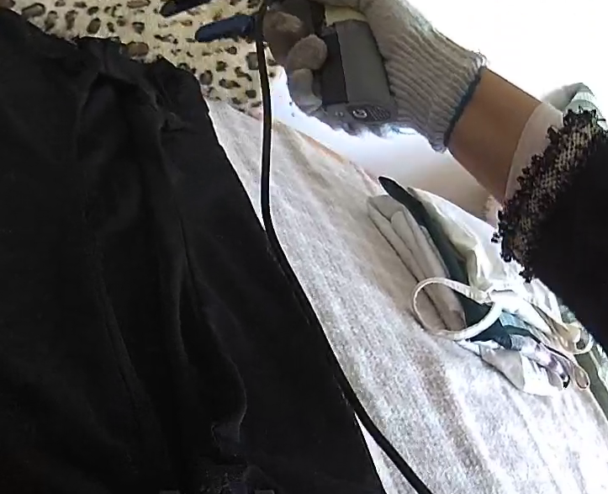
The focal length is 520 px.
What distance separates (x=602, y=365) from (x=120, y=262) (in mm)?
801

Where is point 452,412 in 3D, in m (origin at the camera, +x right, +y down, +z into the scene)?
(0.100, 0.104, 0.321)

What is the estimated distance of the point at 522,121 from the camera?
25.7 cm

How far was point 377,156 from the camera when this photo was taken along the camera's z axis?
0.889 metres

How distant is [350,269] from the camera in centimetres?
40.2

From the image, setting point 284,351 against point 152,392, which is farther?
point 284,351

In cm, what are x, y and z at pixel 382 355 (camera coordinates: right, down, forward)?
(5.1, 6.7, 32.4)

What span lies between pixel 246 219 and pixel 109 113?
13.2 cm

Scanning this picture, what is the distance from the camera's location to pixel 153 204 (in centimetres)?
27.8

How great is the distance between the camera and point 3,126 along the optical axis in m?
0.252

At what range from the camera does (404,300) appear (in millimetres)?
430

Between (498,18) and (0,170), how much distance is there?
84.0 centimetres

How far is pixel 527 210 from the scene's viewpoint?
9.80 inches

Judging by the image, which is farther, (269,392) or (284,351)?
(284,351)

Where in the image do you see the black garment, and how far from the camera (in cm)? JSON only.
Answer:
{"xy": [75, 336], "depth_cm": 17.3}

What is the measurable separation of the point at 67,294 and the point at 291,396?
0.347 feet

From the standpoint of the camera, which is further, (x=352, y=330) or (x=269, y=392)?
(x=352, y=330)

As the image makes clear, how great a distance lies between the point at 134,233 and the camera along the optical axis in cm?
25.1
